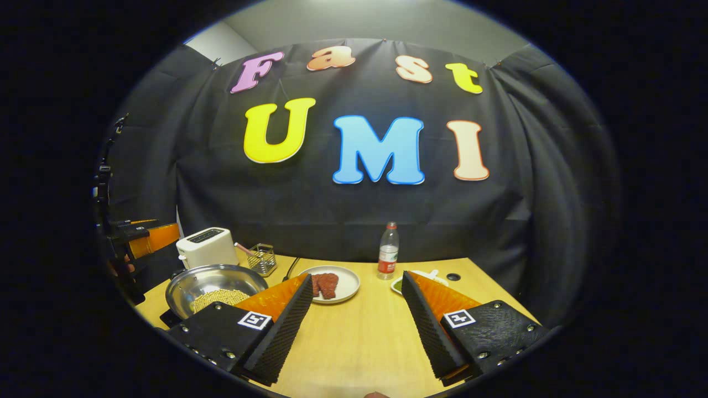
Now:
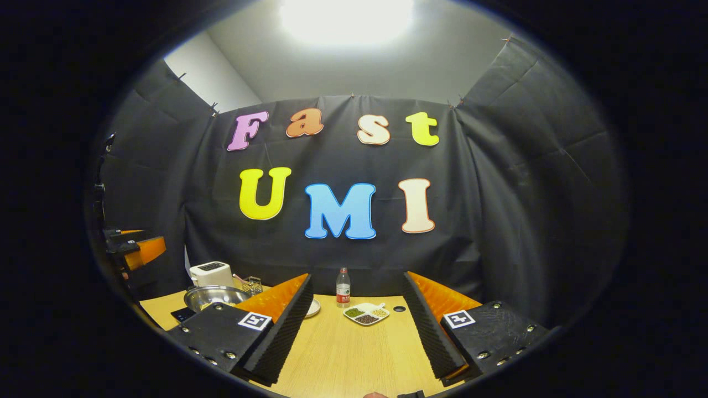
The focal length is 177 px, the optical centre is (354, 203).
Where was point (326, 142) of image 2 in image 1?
[358, 76]
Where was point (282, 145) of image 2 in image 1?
[302, 78]
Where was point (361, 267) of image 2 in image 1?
[405, 222]
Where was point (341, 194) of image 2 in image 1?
[381, 128]
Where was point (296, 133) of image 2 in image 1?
[321, 66]
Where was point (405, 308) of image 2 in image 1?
[459, 276]
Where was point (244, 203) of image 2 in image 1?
[250, 144]
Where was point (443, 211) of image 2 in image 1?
[496, 160]
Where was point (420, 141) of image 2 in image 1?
[464, 87]
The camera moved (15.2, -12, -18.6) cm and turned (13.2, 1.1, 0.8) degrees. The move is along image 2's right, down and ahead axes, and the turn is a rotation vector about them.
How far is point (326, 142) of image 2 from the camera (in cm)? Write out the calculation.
Match in image 1: (358, 76)
Lens distortion: too large to triangulate
Estimated depth ≈ 89.5 cm
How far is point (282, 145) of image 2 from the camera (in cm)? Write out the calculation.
Match in image 1: (302, 78)
Lens distortion: too large to triangulate
Estimated depth ≈ 90.4 cm
